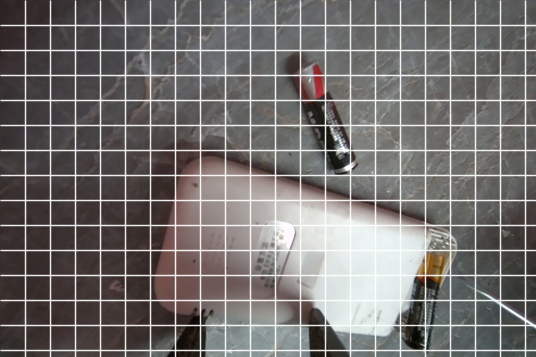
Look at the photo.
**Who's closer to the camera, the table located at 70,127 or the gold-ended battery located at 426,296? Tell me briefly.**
The table sits closer.

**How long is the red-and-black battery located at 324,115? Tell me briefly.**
I'd put the red-and-black battery located at 324,115 at 4.1 cm.

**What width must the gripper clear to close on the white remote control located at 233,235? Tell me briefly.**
5.2 cm

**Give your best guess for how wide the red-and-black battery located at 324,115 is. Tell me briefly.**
Maybe 1.1 cm.

